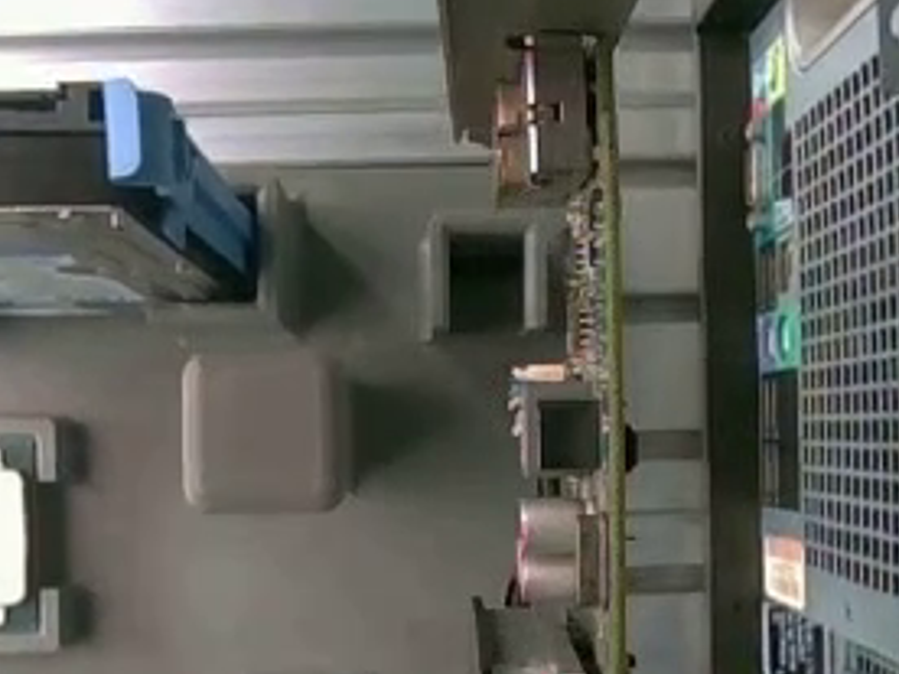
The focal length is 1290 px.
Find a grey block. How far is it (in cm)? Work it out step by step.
Pixel: (268, 428)
Edges: (184, 429), (346, 429)
Size in the image = 346 - 184 = 162 px
True size ≈ 2.9 cm
Distance from the camera = focal length * true size / size in the image = 1290 * 2.9 / 162 = 23.1 cm
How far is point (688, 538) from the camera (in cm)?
38.0
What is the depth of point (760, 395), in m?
0.36
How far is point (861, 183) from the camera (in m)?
0.28
